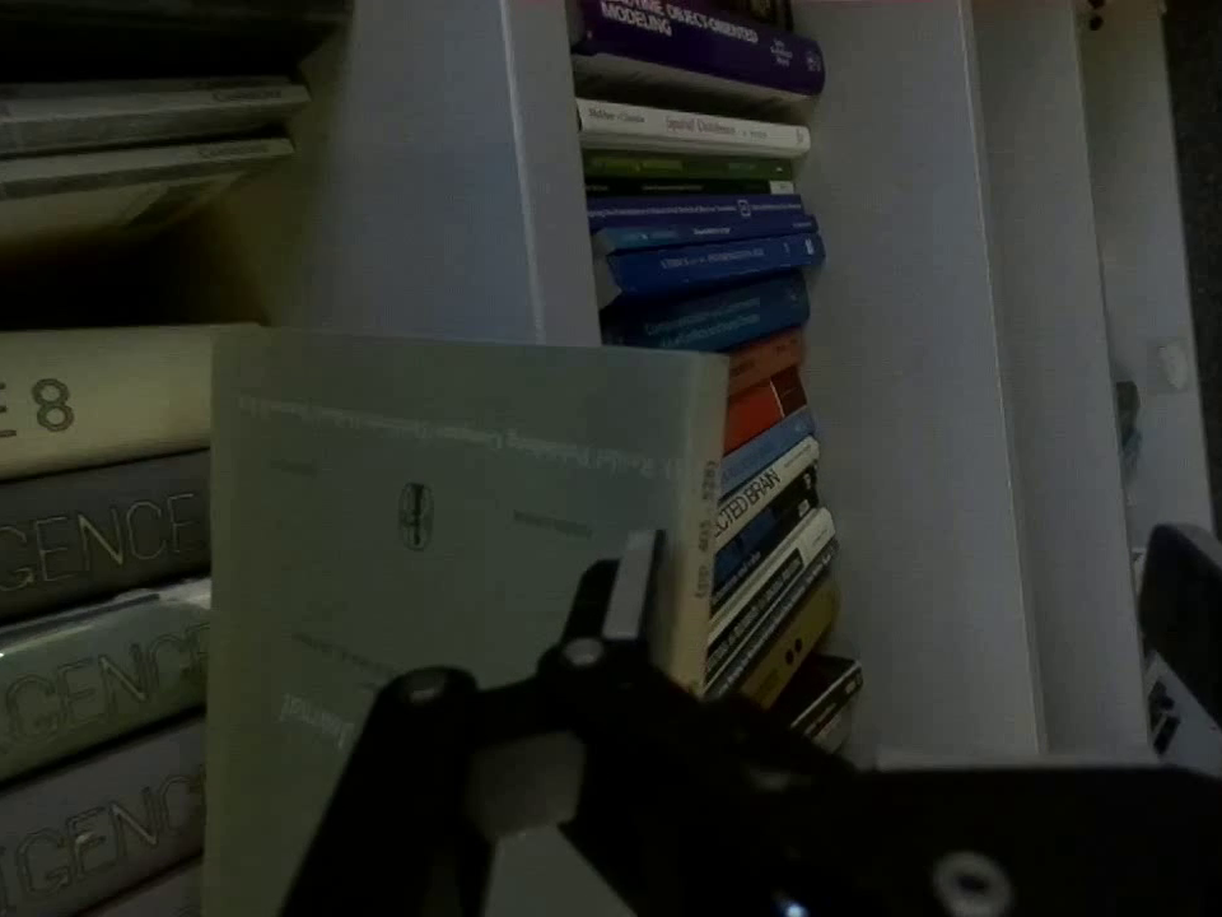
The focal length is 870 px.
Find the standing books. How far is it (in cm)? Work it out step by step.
Position in the image: (75, 547)
Opposite edges: (59, 475), (81, 600)
Size in pixels = √((81 − 59)² + (600 − 475)²) = 127 px
Real size ≈ 3.7 cm
Depth = focal length × real size / size in pixels = 870 × 3.7 / 127 = 25.3 cm
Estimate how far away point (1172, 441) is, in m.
1.17
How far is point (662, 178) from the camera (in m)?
0.50
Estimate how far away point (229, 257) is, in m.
0.32
